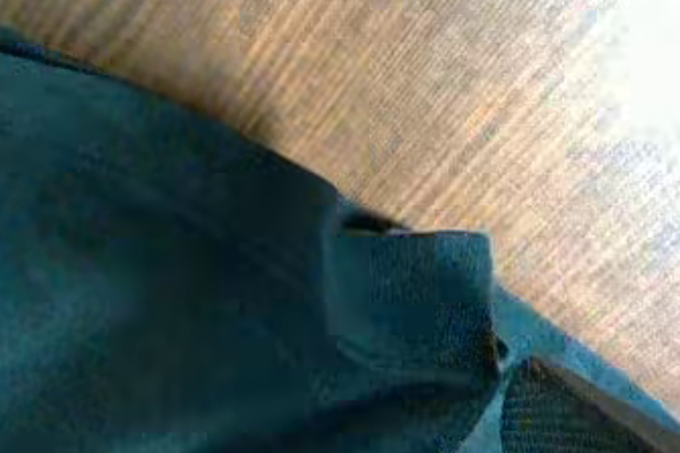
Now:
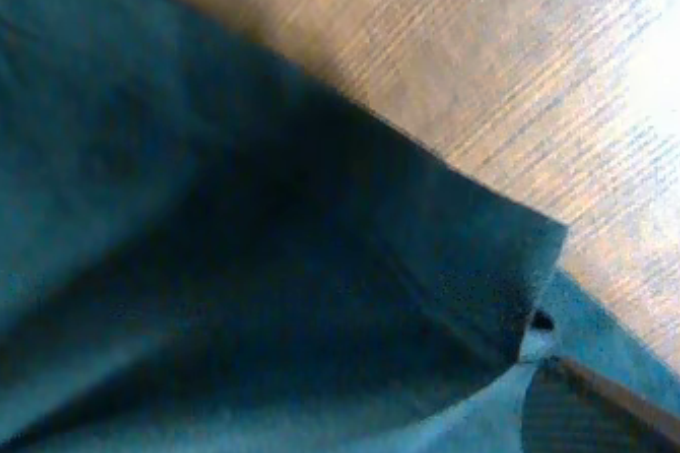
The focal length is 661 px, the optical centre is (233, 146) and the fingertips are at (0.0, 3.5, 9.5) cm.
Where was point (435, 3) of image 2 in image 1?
[365, 50]
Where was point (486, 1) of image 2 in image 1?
[411, 43]
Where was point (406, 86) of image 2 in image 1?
[351, 132]
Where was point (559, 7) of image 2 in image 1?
[480, 41]
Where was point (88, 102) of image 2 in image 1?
[41, 182]
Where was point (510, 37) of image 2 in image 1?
[440, 75]
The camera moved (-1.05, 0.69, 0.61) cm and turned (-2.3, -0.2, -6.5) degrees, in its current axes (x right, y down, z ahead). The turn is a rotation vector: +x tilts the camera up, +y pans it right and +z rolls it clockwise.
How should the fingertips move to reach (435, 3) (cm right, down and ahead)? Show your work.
Same point in image 1: (365, 50)
Lens distortion: small
With the camera's turn undone = (365, 50) rotated by (2.3, 0.2, 6.5) degrees = (380, 39)
Disparity in x = 380 - 435 = -55 px
Pixels from centre = 380 - 233 = 147 px
Depth = (focal length * move right - pixels from centre * move ahead) / disparity = (661 * (-1.05) - 147 * 0.61) / (-55) = (-694.05 - 89.67) / (-55) = -783.72 / (-55) = 14.2 cm
Right of the camera = (x - centre x) * depth / focal length = (435 - 233) * 14.2 / 661 = 4.3 cm
Down from the camera = (y - centre y) * depth / focal length = (3 - 146) * 14.2 / 661 = -3.1 cm
From the fingertips = (right, down, depth) - fingertips = (4.3, -3.1, 14.2) - (0.0, 3.5, 9.5) = (4.3, -6.6, 4.7) cm
If I closed now, would that point be between the fingertips? no
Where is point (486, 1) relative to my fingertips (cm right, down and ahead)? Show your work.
Same point in image 1: (411, 43)
Lens distortion: small
With the camera's turn undone = (411, 43) rotated by (2.3, 0.2, 6.5) degrees = (427, 37)
Disparity in x = 427 - 486 = -59 px
Pixels from centre = 427 - 233 = 194 px
Depth = (focal length * move right - pixels from centre * move ahead) / disparity = (661 * (-1.05) - 194 * 0.61) / (-59) = (-694.05 - 118.34) / (-59) = -812.39 / (-59) = 13.8 cm
Right of the camera = (x - centre x) * depth / focal length = (486 - 233) * 13.8 / 661 = 5.3 cm
Down from the camera = (y - centre y) * depth / focal length = (1 - 146) * 13.8 / 661 = -3.0 cm
From the fingertips = (right, down, depth) - fingertips = (5.3, -3.0, 13.8) - (0.0, 3.5, 9.5) = (5.3, -6.5, 4.3) cm
If I closed now, would that point be between the fingertips? no
